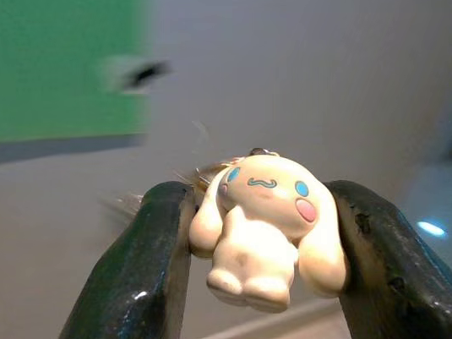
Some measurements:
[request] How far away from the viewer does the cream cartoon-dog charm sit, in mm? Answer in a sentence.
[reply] The distance between the lens and the cream cartoon-dog charm is 81 mm.
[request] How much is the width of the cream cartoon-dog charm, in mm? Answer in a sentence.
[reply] The width across the cream cartoon-dog charm works out to 37 mm.
